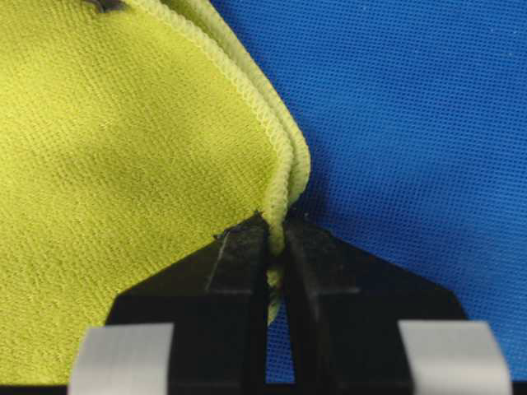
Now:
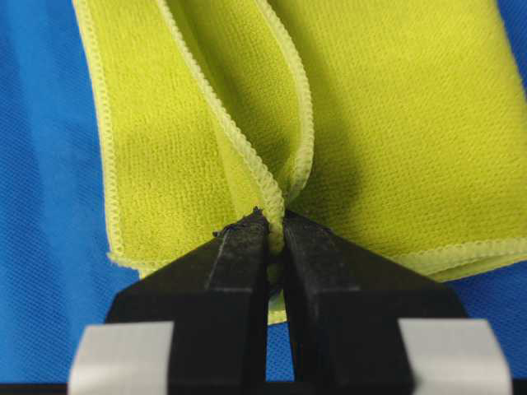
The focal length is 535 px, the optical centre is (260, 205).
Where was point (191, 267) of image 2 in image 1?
on the gripper
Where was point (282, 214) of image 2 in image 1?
moved
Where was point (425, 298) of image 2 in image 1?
on the gripper
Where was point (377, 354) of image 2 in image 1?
on the gripper
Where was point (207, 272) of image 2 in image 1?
on the gripper
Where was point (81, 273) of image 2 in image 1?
out of view
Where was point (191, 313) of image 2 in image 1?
on the gripper
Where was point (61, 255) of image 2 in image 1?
out of view
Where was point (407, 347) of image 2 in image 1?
on the gripper
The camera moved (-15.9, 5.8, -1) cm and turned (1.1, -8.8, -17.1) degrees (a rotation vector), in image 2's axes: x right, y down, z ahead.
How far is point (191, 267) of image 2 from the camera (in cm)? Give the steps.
In image 1: it moves with the camera, so can't triangulate
Depth by eye ≈ 10.2 cm
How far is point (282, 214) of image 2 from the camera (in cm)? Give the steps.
In image 1: it moved, so can't triangulate
Depth by eye ≈ 13.8 cm
